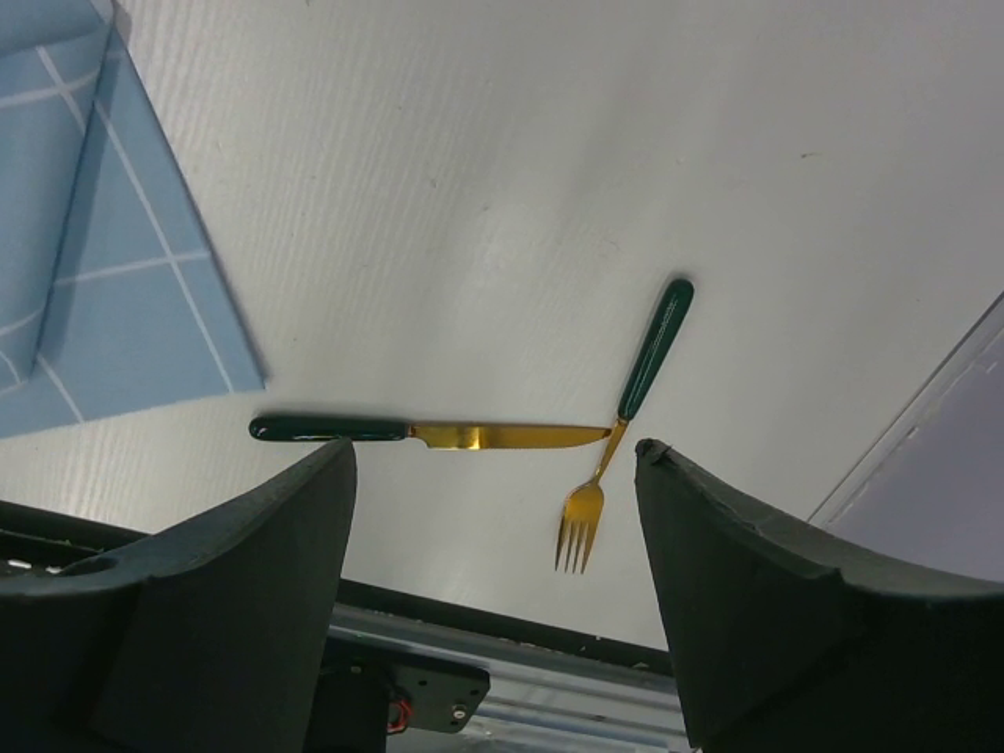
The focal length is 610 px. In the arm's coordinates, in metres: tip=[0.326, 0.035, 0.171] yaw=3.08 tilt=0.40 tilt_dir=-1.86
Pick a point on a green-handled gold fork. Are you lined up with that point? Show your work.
Green-handled gold fork: at (584, 505)
Spot straight below the gripper: (463, 250)
Offset right in the picture ≈ 0.070 m
Offset up in the picture ≈ -0.160 m
Picture right, in the arm's axes = (cos(yaw), sin(yaw)) = (cos(3.08), sin(3.08)) = (-0.998, 0.062)
Picture up, in the arm's axes = (-sin(yaw), cos(yaw)) = (-0.062, -0.998)
Move = offset right × picture right + offset up × picture up = 0.070 × (-0.998, 0.062) + (-0.160) × (-0.062, -0.998) = (-0.060, 0.164) m
Target = tip + move = (0.326, 0.035) + (-0.060, 0.164) = (0.266, 0.199) m
Distance to move = √((-0.060)² + 0.164²) = 0.175 m
Lined up (within 0.02 m)? 0.175 ≥ 0.02, so no
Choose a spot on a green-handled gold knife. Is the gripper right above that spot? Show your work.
Green-handled gold knife: at (280, 427)
Spot straight below the gripper: (463, 250)
Offset right in the picture ≈ -0.100 m
Offset up in the picture ≈ -0.092 m
Picture right, in the arm's axes = (cos(yaw), sin(yaw)) = (cos(3.08), sin(3.08)) = (-0.998, 0.062)
Picture up, in the arm's axes = (-sin(yaw), cos(yaw)) = (-0.062, -0.998)
Move = offset right × picture right + offset up × picture up = -0.100 × (-0.998, 0.062) + (-0.092) × (-0.062, -0.998) = (0.106, 0.086) m
Target = tip + move = (0.326, 0.035) + (0.106, 0.086) = (0.432, 0.121) m
Distance to move = √(0.106² + 0.086²) = 0.136 m
Lined up (within 0.02 m)? 0.136 ≥ 0.02, so no
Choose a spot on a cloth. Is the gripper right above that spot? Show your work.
Cloth: at (120, 322)
Spot straight below the gripper: (463, 250)
Offset right in the picture ≈ -0.164 m
Offset up in the picture ≈ -0.031 m
Picture right, in the arm's axes = (cos(yaw), sin(yaw)) = (cos(3.08), sin(3.08)) = (-0.998, 0.062)
Picture up, in the arm's axes = (-sin(yaw), cos(yaw)) = (-0.062, -0.998)
Move = offset right × picture right + offset up × picture up = -0.164 × (-0.998, 0.062) + (-0.031) × (-0.062, -0.998) = (0.166, 0.021) m
Target = tip + move = (0.326, 0.035) + (0.166, 0.021) = (0.492, 0.056) m
Distance to move = √(0.166² + 0.021²) = 0.167 m
Lined up (within 0.02 m)? 0.167 ≥ 0.02, so no
